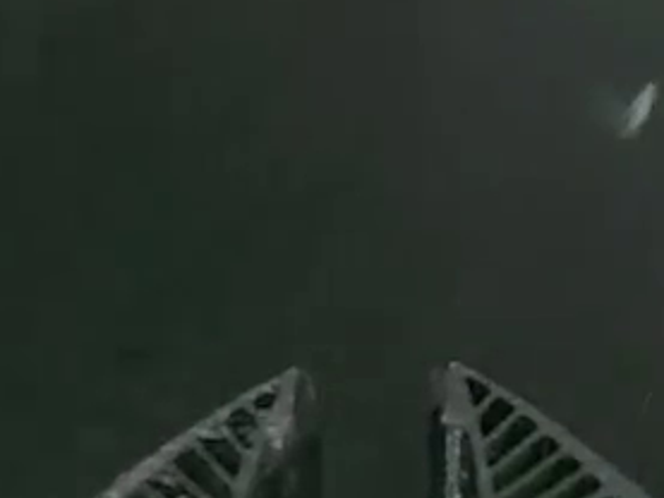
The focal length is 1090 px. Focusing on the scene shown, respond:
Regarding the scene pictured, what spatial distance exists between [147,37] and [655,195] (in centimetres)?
15.8

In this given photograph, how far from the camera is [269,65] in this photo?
29.7 cm

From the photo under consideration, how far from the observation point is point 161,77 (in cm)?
28.2

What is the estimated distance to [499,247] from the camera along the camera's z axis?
28.9cm

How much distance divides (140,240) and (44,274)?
0.02 meters

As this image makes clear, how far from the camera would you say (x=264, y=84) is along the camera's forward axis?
29.3 centimetres

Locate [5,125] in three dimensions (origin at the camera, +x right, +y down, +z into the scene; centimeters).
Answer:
(-7.5, -2.9, 25.8)

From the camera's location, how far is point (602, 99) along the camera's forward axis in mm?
348

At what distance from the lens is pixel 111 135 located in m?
0.27

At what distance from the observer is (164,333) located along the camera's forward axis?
239 millimetres

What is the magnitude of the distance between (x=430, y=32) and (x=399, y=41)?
0.045 feet

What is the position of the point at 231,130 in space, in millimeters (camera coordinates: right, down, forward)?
(-26, -30, 280)

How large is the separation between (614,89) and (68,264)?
0.20m

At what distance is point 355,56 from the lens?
31.3 cm

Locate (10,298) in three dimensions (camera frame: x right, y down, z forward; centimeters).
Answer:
(-6.7, 1.0, 23.3)

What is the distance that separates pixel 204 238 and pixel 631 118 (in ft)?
0.53

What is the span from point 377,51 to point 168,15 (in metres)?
0.06

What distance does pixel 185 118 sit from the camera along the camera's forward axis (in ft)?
0.91
